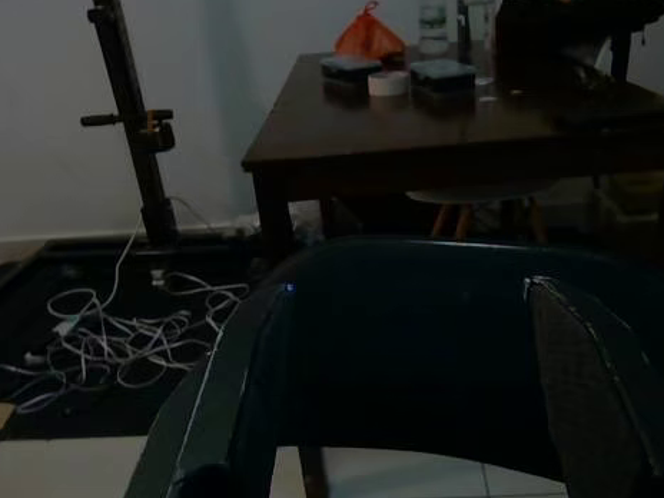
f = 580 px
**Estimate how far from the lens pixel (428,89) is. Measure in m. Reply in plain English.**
The distance from the camera to pixel (428,89) is 1.02 m.

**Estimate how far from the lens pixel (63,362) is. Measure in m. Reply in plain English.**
The distance from the camera to pixel (63,362) is 1.44 m.

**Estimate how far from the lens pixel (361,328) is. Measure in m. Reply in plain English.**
The distance from the camera to pixel (361,328) is 0.47 m.

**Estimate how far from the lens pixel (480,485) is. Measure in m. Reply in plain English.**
The distance from the camera to pixel (480,485) is 1.05 m.

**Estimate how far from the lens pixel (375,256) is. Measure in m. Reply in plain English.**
The distance from the camera to pixel (375,256) is 0.47 m.

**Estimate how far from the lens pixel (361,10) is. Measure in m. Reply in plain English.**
The distance from the camera to pixel (361,10) is 1.50 m.

